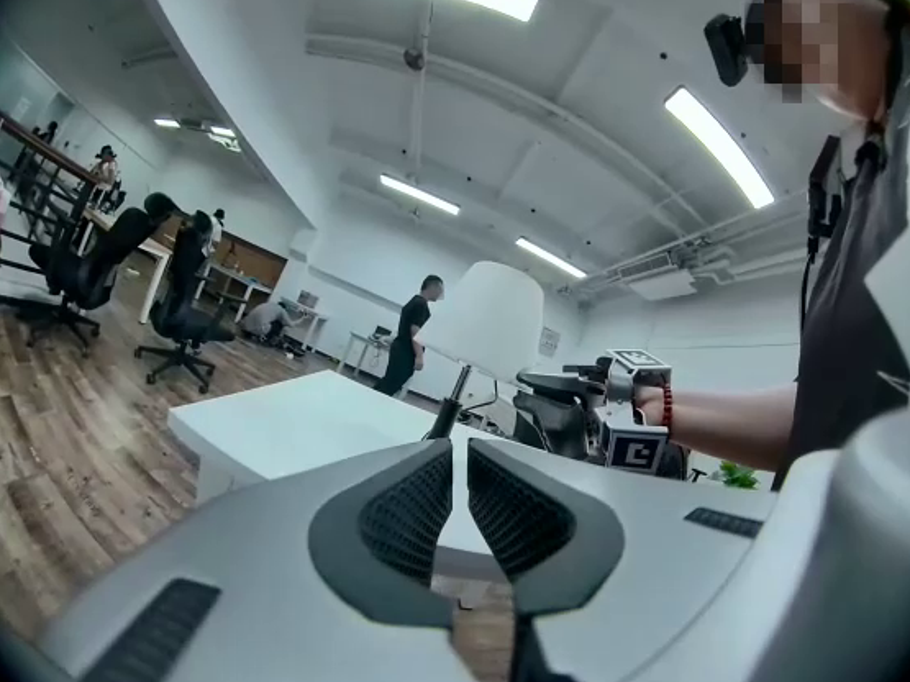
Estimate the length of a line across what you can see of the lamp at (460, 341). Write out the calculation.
True size ≈ 15.6 cm
Opposite edges: (431, 316), (507, 381)
Size in the image = √((507 - 431)² + (381 - 316)²) = 100 px
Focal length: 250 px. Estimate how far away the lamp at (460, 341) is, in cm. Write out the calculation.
Depth = focal length × true size / size in the image = 250 × 15.6 / 100 = 39.0 cm
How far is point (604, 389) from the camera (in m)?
0.254
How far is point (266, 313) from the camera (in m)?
2.987
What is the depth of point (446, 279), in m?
4.754
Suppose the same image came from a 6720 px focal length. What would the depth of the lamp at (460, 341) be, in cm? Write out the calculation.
Depth = focal length × true size / size in the image = 6720 × 15.6 / 100 = 1048.3 cm
